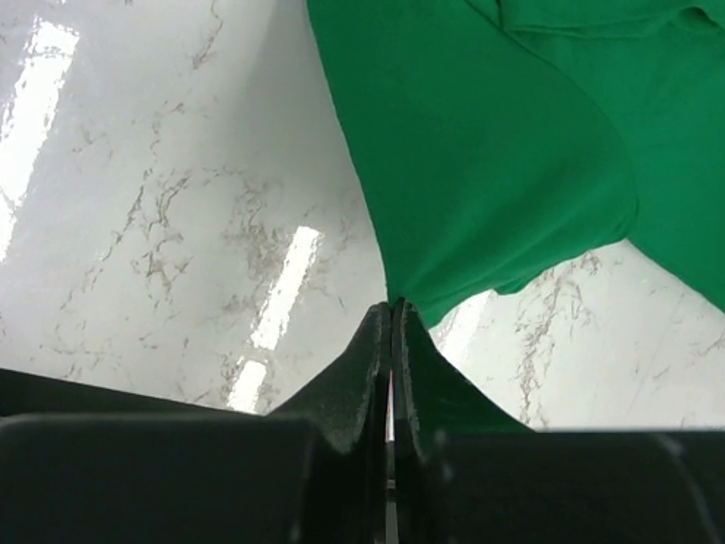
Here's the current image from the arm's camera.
### What's the z-distance of pixel (x=228, y=322) from the camera?
[A] 1 inch
[B] 2 inches
[C] 5 inches
[D] 10 inches
[D] 10 inches

### In this picture, how far from the camera is pixel (x=480, y=148)?
[A] 5 inches
[B] 32 inches
[C] 18 inches
[D] 10 inches
[D] 10 inches

### Estimate how far from the lens pixel (x=205, y=60) is.
[A] 4 inches
[B] 9 inches
[C] 1 inch
[D] 2 inches
[B] 9 inches

### From where this photo was taken, how far away is pixel (x=690, y=231)?
[A] 8 inches
[B] 13 inches
[B] 13 inches

### What distance separates pixel (x=429, y=430) from the camera?
[A] 9 inches
[B] 5 inches
[C] 3 inches
[D] 14 inches
[C] 3 inches

### In the actual world, pixel (x=352, y=41) is how far from pixel (x=480, y=148)?
[A] 3 inches
[B] 2 inches
[A] 3 inches

### What distance is pixel (x=300, y=104) from the camera at?
[A] 18 inches
[B] 9 inches
[C] 5 inches
[B] 9 inches

